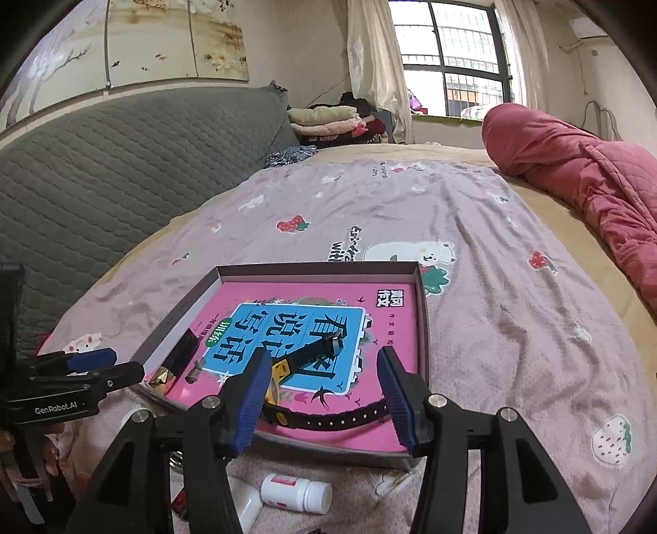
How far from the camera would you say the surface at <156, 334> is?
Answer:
About 264 millimeters.
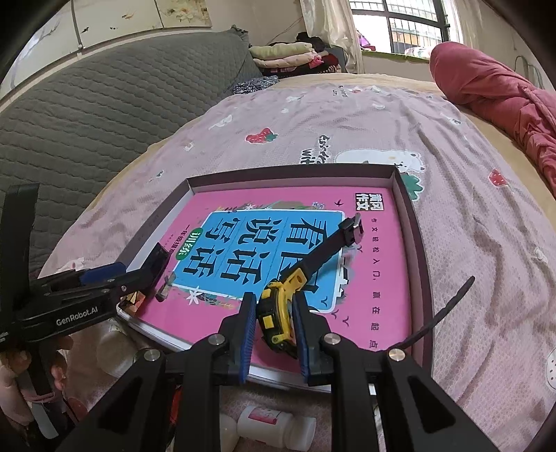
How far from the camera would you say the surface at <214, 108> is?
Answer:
About 663 millimeters.
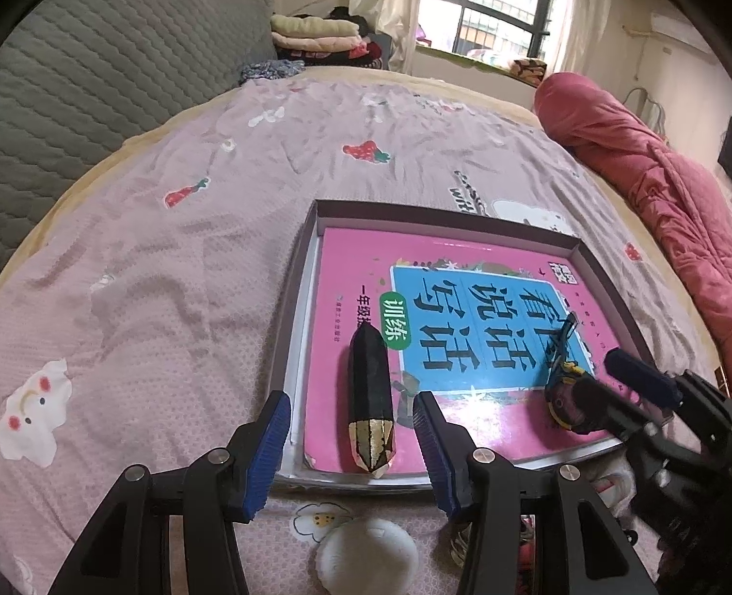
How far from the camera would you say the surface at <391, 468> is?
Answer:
About 140 millimeters.
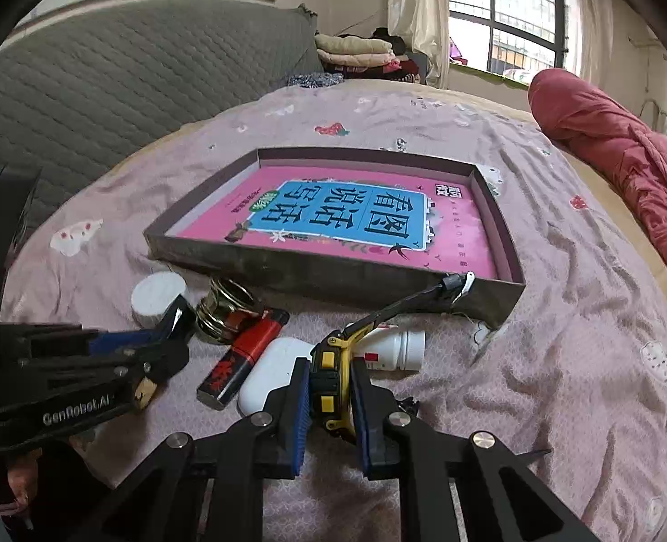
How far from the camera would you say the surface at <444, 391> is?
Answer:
About 136 millimeters.
